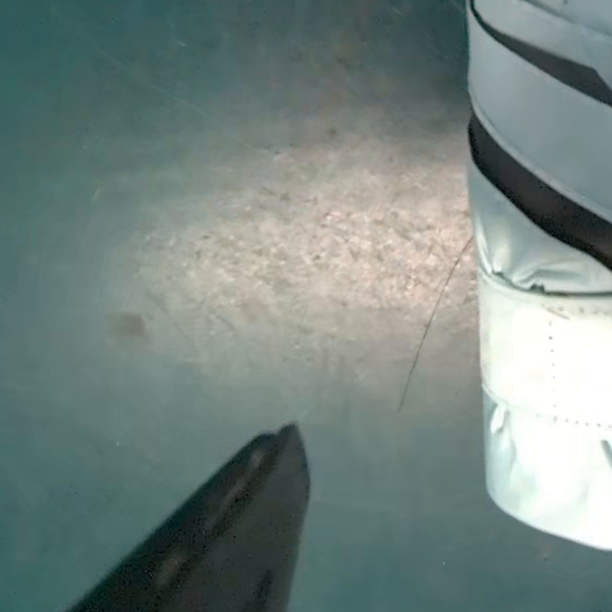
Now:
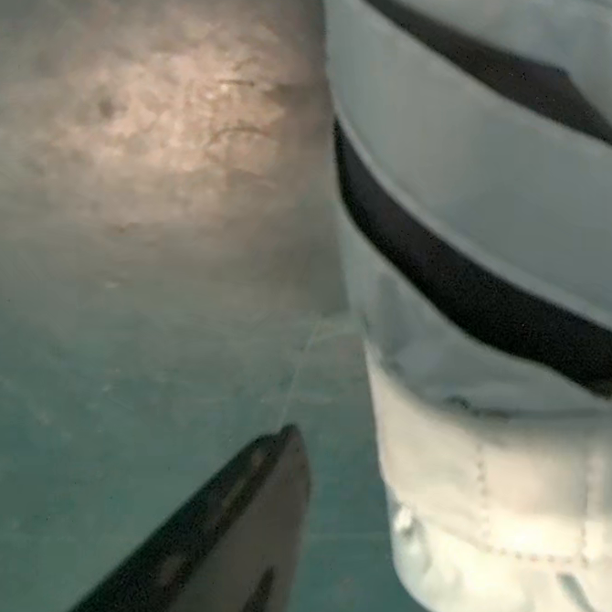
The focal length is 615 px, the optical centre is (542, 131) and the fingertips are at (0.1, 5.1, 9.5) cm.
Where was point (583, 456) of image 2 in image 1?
out of view
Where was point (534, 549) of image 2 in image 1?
[587, 416]
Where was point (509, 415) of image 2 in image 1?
[569, 295]
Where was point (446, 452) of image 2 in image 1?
[527, 332]
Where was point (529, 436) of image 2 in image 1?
[581, 311]
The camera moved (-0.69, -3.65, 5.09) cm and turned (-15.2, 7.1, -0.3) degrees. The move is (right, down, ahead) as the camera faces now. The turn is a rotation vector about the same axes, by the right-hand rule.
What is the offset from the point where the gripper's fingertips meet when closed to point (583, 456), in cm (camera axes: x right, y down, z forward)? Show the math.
Match in image 1: out of view, so can't triangulate
Depth ≈ 7.7 cm
Right of the camera ≈ 0.5 cm
Down from the camera ≈ 3.8 cm
From the fingertips = (right, down, depth) − fingertips = (0.5, 3.8, 7.7) − (0.1, 5.1, 9.5) = (0.4, -1.3, -1.8) cm
Between the fingers? no
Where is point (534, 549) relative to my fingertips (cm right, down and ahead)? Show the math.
Match in image 1: (587, 416)
Lens distortion: small
Corrected for the turn = (587, 416) rotated by (15.2, -7.1, 0.3) degrees = (509, 235)
Shift in y = 235 − 549 = -314 px
Pixels from centre = 235 − 131 = 104 px
Depth = (focal length × move down − pixels from centre × move ahead) / shift = (615 × (-3.65) − 104 × 5.09) / (-314) = (-2244.75 − 529.36) / (-314) = -2774.11 / (-314) = 8.8 cm
Right of the camera ≈ -0.1 cm
Down from the camera ≈ 5.6 cm
From the fingertips = (right, down, depth) − fingertips = (-0.1, 5.6, 8.8) − (0.1, 5.1, 9.5) = (-0.2, 0.5, -0.7) cm
Between the fingers? yes
